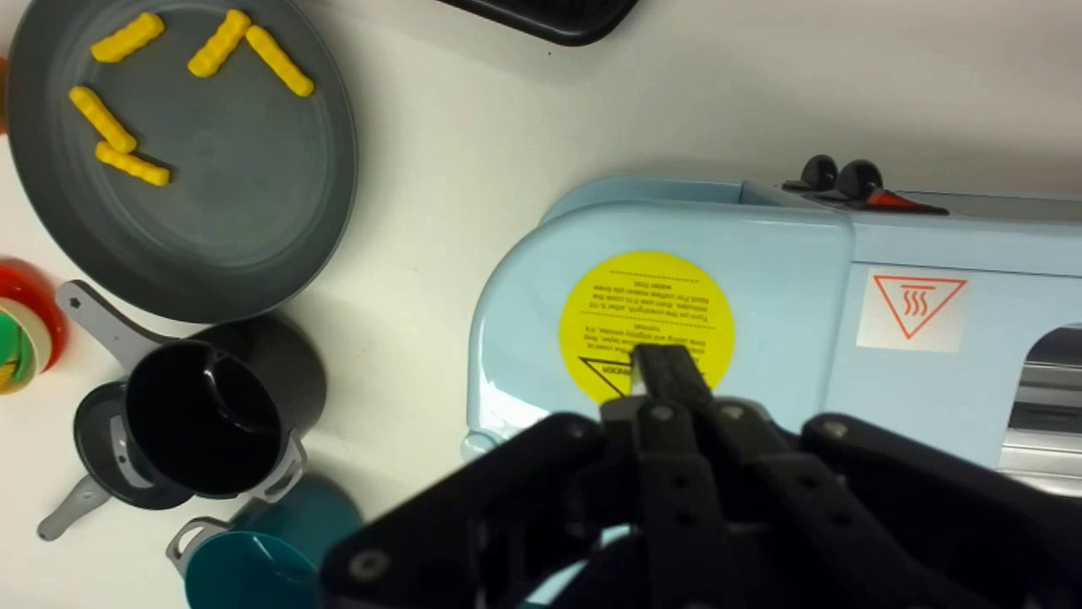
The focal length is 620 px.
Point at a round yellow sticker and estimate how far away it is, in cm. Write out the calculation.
Position in the image: (647, 299)
Opposite edges: (560, 336), (730, 311)
Size in the image = sqrt((730 - 560)**2 + (336 - 311)**2) = 172 px
Physical size ~ 6.4 cm
Distance = focal length * physical size / size in the image = 620 * 6.4 / 172 = 23.1 cm
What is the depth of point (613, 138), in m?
0.42
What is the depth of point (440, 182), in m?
0.44
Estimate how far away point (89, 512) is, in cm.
55.8
